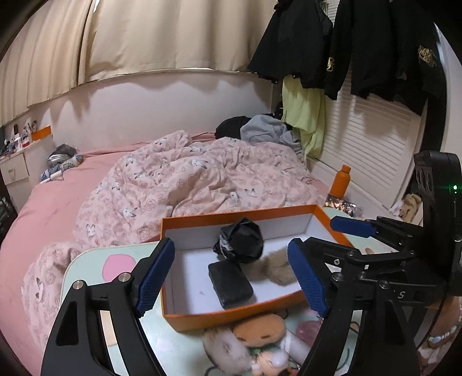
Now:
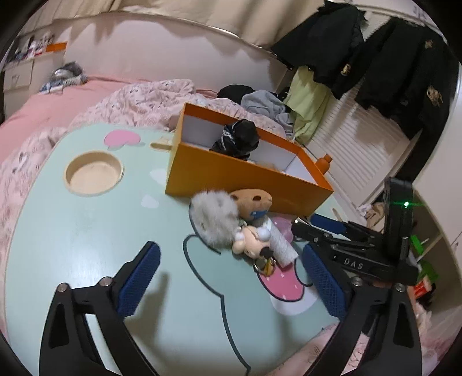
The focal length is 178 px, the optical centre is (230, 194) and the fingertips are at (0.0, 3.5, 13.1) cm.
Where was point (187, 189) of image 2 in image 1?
[195, 327]
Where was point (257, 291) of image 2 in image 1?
out of view
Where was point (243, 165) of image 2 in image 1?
[243, 308]
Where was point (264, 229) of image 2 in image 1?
[280, 354]
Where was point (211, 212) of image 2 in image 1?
[221, 360]
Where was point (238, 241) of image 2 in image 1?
[255, 370]
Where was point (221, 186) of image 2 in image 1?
[229, 321]
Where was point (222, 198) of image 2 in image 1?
[229, 342]
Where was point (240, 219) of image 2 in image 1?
[253, 350]
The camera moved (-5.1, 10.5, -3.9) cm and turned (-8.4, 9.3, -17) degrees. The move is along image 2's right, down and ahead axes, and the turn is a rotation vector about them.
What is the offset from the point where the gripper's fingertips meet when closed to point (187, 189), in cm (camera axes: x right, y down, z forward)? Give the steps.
Same point in image 1: (195, 327)
Lens distortion: too large to triangulate
Depth by eye ~ 19.4 cm
Right of the camera = (x - centre x) * depth / focal length = (187 - 230) * 19.4 / 178 = -4.7 cm
Down from the camera = (y - centre y) * depth / focal length = (189 - 194) * 19.4 / 178 = -0.5 cm
Offset = (right, down, depth) - fingertips = (-4.7, -0.5, 19.4) - (0.0, 3.5, 13.1) = (-4.7, -4.0, 6.3) cm
Would closing now pinch that exact spot? no
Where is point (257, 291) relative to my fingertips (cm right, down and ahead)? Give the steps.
Same point in image 1: out of view, so can't triangulate
Depth by eye ~ 15.5 cm
Right of the camera ~ 2.7 cm
Down from the camera ~ 9.5 cm
Offset = (right, down, depth) - fingertips = (2.7, 9.5, 15.5) - (0.0, 3.5, 13.1) = (2.7, 6.0, 2.4) cm
Would closing now pinch that exact spot? no
